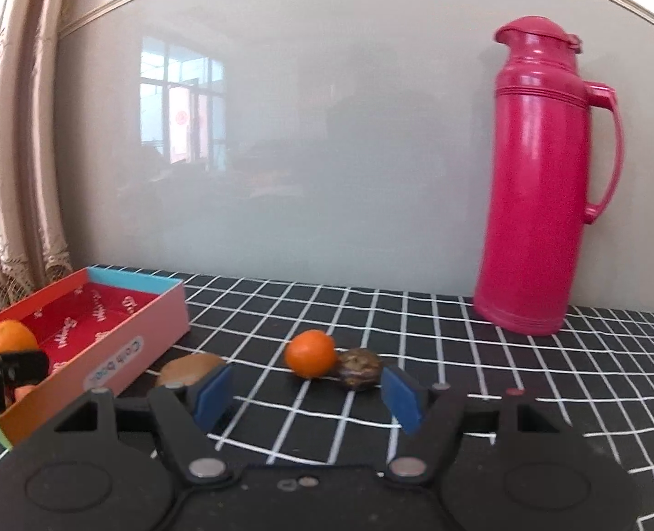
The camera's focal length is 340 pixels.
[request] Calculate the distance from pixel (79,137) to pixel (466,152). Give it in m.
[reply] 0.721 m
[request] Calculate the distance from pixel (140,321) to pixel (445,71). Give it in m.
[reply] 0.478 m
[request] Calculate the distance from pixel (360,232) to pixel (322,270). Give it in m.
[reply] 0.084 m
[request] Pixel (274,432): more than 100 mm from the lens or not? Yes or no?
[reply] yes
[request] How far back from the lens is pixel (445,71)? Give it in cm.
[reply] 39.8 cm
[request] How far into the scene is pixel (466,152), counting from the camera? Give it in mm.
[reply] 427 mm
